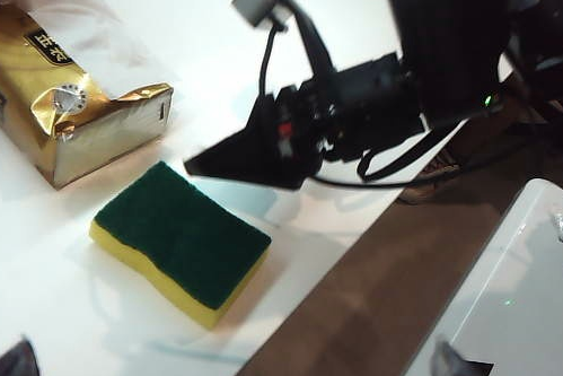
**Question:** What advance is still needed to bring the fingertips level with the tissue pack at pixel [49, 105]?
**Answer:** 25.0 cm

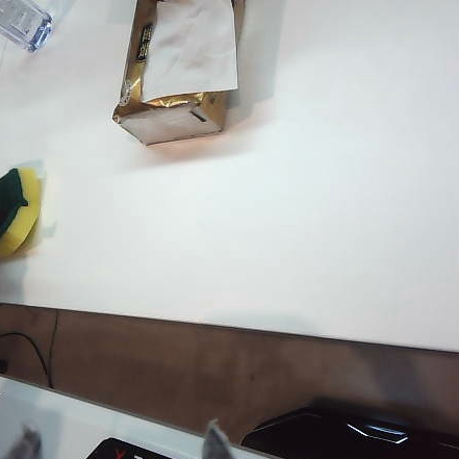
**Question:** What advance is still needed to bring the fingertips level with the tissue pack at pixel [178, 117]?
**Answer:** 36.2 cm

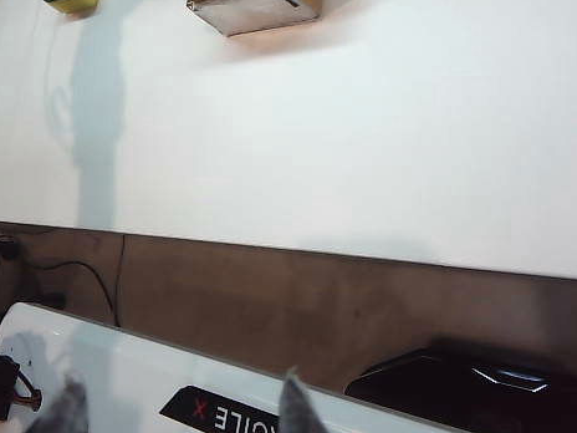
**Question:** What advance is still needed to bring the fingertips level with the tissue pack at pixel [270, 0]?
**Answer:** 35.8 cm

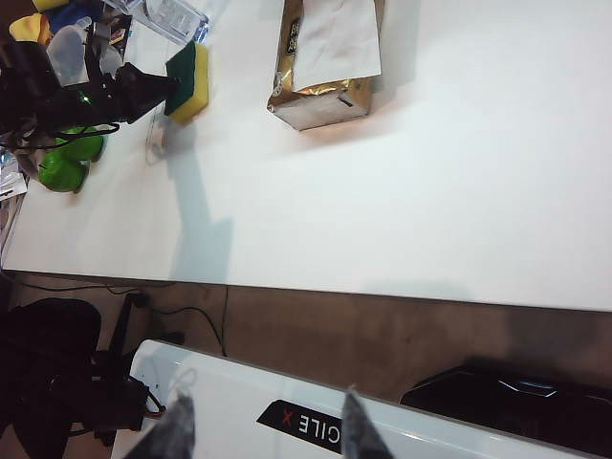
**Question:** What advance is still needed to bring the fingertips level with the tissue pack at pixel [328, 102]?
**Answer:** 36.0 cm

